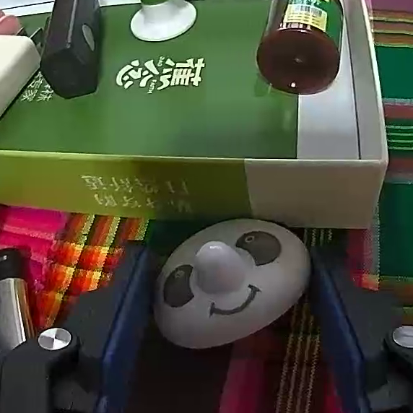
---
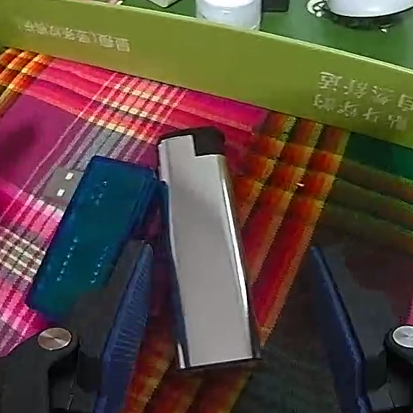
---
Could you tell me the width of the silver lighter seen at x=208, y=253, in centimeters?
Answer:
2.0
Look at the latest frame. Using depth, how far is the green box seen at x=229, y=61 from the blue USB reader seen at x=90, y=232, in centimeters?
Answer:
7.2
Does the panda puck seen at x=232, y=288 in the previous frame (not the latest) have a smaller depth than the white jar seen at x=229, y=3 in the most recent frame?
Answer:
yes
